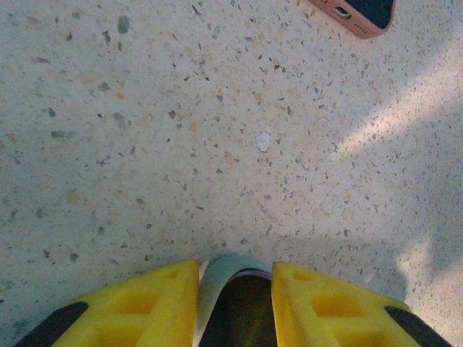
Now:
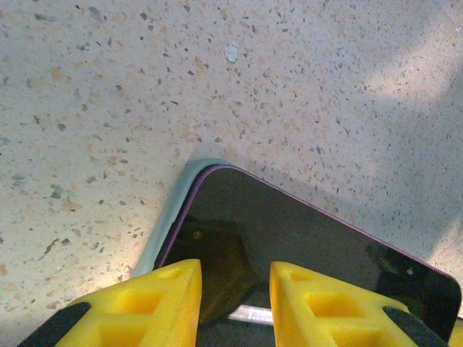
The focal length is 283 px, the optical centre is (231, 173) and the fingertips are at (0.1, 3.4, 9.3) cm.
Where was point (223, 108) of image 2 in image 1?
[251, 205]
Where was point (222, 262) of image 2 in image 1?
out of view
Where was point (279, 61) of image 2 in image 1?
[313, 142]
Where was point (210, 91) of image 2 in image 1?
[239, 188]
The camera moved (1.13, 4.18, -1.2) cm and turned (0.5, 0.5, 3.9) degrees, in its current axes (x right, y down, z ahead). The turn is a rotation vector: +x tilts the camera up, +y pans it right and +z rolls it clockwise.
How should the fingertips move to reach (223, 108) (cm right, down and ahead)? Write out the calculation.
Match in image 1: (251, 205)
Lens distortion: small
Without the rotation = (251, 205) rotated by (-0.5, -0.5, -3.9) degrees = (251, 206)
Parallax in y = 206 - 108 = 98 px
Pixels from centre = 206 - 173 = 33 px
Depth = (focal length · move down - pixels from centre · move ahead) / parallax = (283 · 4.18 - 33 · (-1.2)) / 98 = (1182.94 - (-39.6)) / 98 = 1222.54 / 98 = 12.5 cm
Right of the camera = (x - centre x) · depth / focal length = (223 - 231) · 12.5 / 283 = -0.4 cm
Down from the camera = (y - centre y) · depth / focal length = (108 - 173) · 12.5 / 283 = -2.9 cm
From the fingertips = (right, down, depth) - fingertips = (-0.4, -2.9, 12.5) - (0.1, 3.4, 9.3) = (-0.5, -6.3, 3.2) cm
Is that point where the fingertips would close? no
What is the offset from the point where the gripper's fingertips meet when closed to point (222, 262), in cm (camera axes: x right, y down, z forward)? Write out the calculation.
Match in image 1: out of view, so can't triangulate
Depth by eye ≈ 11.2 cm
Right of the camera = (x - centre x) · depth / focal length = (222 - 231) · 11.2 / 283 = -0.4 cm
Down from the camera = (y - centre y) · depth / focal length = (262 - 173) · 11.2 / 283 = 3.5 cm
From the fingertips = (right, down, depth) - fingertips = (-0.4, 3.5, 11.2) - (0.1, 3.4, 9.3) = (-0.5, 0.1, 1.9) cm
Is that point where the fingertips would close? no
